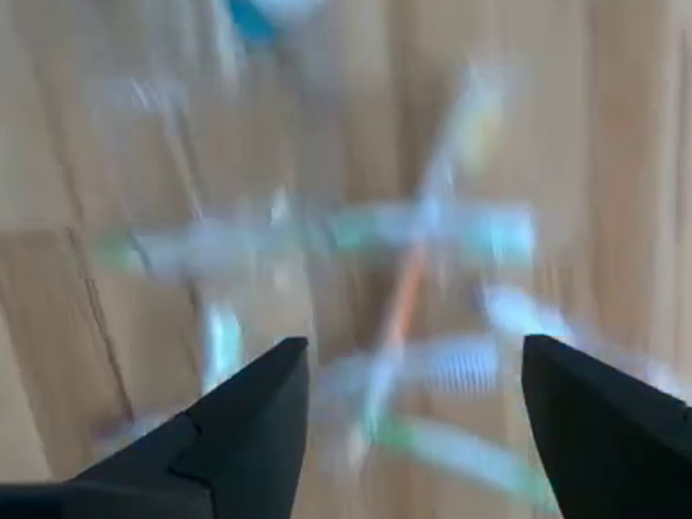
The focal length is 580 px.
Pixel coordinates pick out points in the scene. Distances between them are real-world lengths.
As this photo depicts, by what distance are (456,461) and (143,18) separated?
24.8 cm

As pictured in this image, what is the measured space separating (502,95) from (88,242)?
0.187 m

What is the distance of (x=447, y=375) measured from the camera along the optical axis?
0.277m

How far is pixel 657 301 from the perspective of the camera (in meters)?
0.278

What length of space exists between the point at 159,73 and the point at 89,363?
0.427 ft

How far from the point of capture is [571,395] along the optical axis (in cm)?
8.3

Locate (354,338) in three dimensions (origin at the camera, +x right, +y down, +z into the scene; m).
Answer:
(0.005, 0.037, 0.268)

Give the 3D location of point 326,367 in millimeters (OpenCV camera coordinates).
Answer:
(-9, 50, 271)

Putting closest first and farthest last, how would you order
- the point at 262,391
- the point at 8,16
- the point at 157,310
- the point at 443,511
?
the point at 262,391, the point at 8,16, the point at 157,310, the point at 443,511

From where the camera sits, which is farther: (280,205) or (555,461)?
(280,205)

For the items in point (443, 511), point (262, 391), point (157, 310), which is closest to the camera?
point (262, 391)

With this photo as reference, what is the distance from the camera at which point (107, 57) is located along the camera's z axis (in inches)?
8.93

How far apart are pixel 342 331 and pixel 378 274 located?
0.032 metres

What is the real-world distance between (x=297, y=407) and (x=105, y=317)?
189 millimetres

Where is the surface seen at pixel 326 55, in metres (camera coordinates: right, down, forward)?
(-0.008, -0.083, 0.234)

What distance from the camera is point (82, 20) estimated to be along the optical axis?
0.222m

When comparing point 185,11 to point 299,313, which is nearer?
point 185,11

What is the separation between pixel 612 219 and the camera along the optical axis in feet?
0.866

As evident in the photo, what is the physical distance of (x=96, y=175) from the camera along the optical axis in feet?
0.783

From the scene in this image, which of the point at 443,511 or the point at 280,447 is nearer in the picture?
the point at 280,447

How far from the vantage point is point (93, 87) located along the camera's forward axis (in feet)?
0.753

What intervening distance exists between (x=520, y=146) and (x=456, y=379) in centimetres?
11.4

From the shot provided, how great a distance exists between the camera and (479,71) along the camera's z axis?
240mm
